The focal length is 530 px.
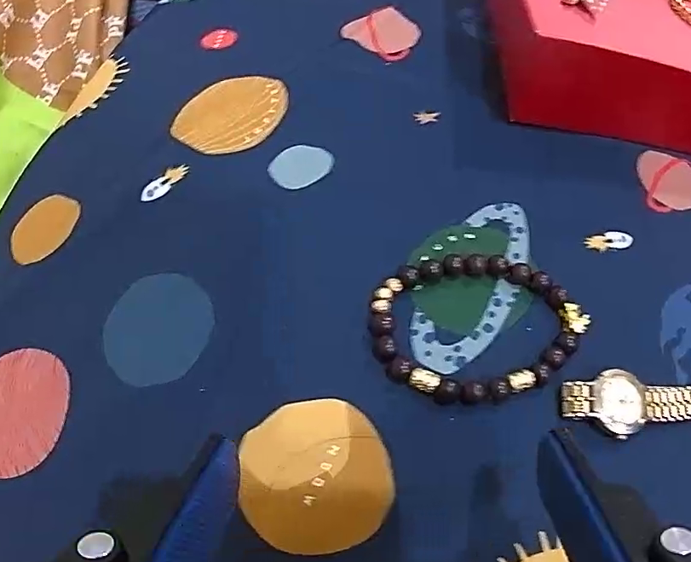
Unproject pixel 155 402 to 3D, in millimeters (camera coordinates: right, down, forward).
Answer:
(-61, 38, 156)

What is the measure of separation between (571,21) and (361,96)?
0.155 m

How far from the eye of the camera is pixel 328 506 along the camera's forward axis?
14.0 centimetres

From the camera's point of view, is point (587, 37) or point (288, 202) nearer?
point (288, 202)

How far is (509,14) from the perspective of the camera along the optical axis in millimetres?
221

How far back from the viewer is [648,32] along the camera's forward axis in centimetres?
27.4

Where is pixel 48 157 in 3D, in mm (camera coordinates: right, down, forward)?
(-141, -59, 216)

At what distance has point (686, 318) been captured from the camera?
16.9cm

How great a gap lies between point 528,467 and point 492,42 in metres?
0.218

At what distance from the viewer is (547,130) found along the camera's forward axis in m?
0.218

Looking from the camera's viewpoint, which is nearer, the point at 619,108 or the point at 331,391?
the point at 331,391

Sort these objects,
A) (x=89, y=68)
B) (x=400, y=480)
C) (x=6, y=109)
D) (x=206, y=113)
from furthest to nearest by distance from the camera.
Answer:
(x=89, y=68), (x=6, y=109), (x=206, y=113), (x=400, y=480)

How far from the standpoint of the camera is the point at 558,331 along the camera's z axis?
0.552ft

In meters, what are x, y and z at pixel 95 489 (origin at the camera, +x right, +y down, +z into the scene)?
(-0.079, 0.063, 0.141)

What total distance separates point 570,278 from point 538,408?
0.053 meters

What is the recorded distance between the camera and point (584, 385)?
0.155 meters

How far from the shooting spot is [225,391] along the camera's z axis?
0.519ft

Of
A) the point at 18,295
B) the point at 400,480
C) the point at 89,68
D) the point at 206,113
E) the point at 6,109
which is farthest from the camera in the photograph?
the point at 89,68

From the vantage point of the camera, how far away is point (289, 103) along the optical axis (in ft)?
0.744

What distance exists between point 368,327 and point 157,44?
0.679 ft

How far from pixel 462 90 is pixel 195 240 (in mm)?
139

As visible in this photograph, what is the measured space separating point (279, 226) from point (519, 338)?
0.094 metres

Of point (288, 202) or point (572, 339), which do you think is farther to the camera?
point (288, 202)
